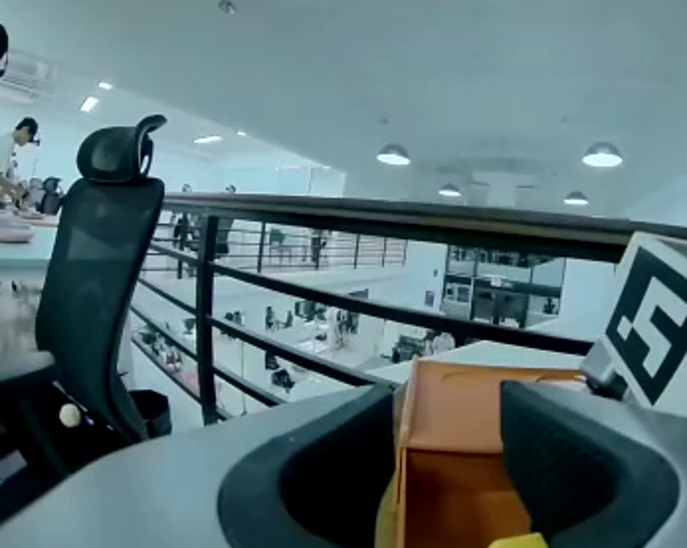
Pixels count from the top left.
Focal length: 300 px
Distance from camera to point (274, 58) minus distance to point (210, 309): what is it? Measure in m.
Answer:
2.30m
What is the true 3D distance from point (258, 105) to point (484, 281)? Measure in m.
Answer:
6.26m
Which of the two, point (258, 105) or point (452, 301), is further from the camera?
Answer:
Point (452, 301)
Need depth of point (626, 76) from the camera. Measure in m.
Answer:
1.96m
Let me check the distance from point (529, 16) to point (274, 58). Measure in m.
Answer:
3.04m
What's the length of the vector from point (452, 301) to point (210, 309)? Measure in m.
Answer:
7.10m
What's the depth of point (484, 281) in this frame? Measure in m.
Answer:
7.06m
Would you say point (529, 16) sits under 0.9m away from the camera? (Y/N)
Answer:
N
